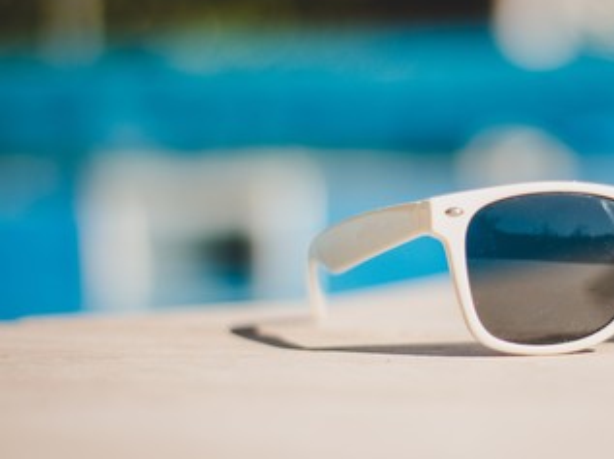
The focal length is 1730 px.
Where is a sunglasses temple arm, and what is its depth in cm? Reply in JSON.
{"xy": [363, 243], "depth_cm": 49.1}
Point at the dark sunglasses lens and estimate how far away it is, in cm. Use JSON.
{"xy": [552, 266], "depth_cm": 47.3}
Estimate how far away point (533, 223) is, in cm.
47.3
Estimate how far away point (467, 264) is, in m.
0.468
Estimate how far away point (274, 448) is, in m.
0.380
